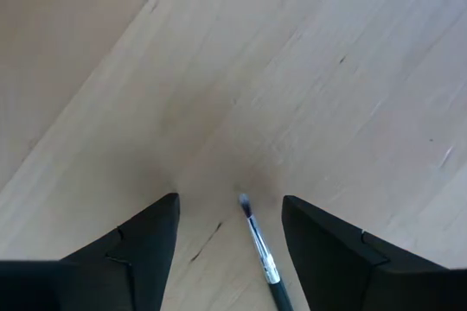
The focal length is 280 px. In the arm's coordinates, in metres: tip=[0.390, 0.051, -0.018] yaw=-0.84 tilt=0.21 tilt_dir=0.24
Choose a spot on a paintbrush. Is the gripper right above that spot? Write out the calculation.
Paintbrush: at (278, 290)
Where the gripper would land: (229, 206)
Offset right in the picture ≈ 0.017 m
Offset up in the picture ≈ -0.030 m
Picture right, in the arm's axes = (cos(yaw), sin(yaw)) = (cos(-0.84), sin(-0.84)) = (0.667, -0.745)
Picture up, in the arm's axes = (-sin(yaw), cos(yaw)) = (0.745, 0.667)
Move = offset right × picture right + offset up × picture up = 0.017 × (0.667, -0.745) + (-0.030) × (0.745, 0.667) = (-0.011, -0.033) m
New position = tip + move = (0.390, 0.051) + (-0.011, -0.033) = (0.379, 0.018) m
Length of the move = √((-0.011)² + (-0.033)²) = 0.035 m
Lined up (within 0.02 m)? 0.035 ≥ 0.02, so no
